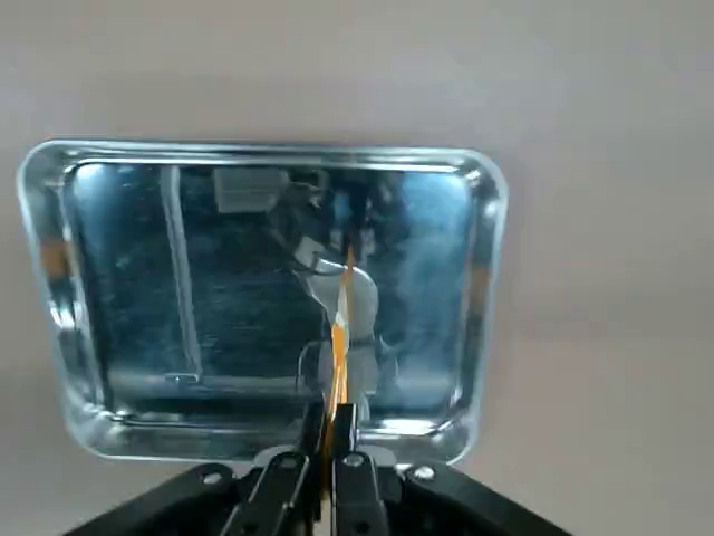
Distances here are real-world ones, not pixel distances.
Q: How far do you reckon point (124, 185) is from point (169, 310)? Reply in plain English.
A: approx 3.2 in
Q: distance camera point (51, 405)
Reply in plain English.
A: That's 11.9 in.
Q: Camera-to-point (299, 479) range? Reply in plain English.
A: 4.0 in.
